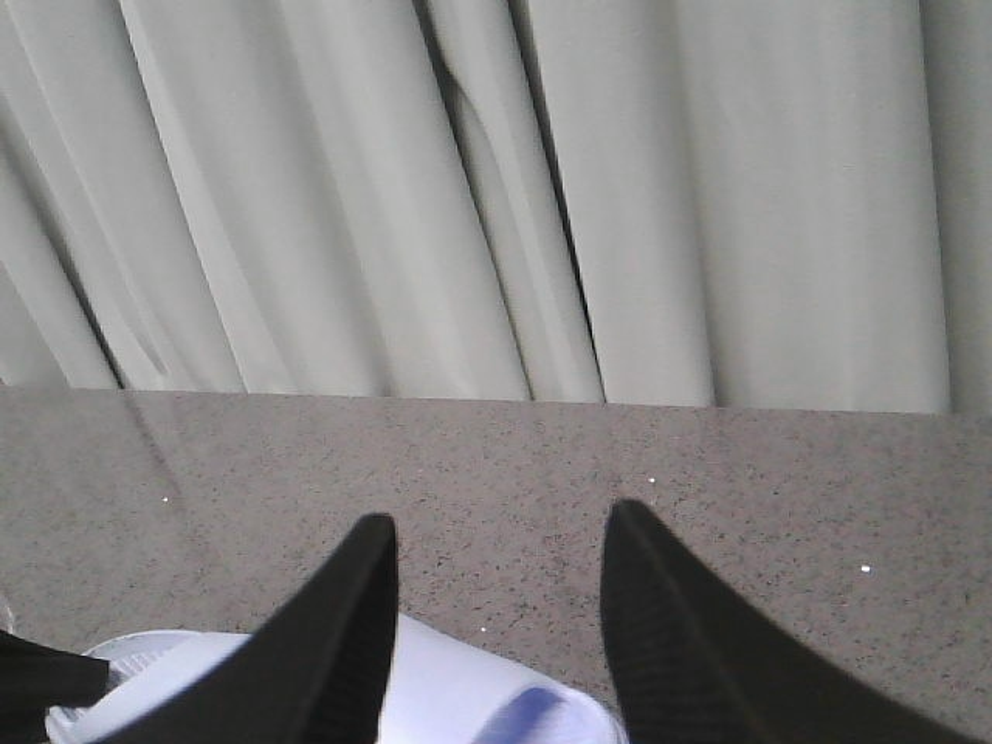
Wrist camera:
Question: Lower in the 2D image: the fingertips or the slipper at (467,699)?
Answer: the slipper at (467,699)

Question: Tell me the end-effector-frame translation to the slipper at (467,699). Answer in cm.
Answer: left by 1.2 centimeters, down by 16.0 centimeters, forward by 13.4 centimeters

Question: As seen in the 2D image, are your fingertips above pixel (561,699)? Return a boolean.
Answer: true

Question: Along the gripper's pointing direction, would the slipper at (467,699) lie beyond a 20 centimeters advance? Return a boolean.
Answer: false

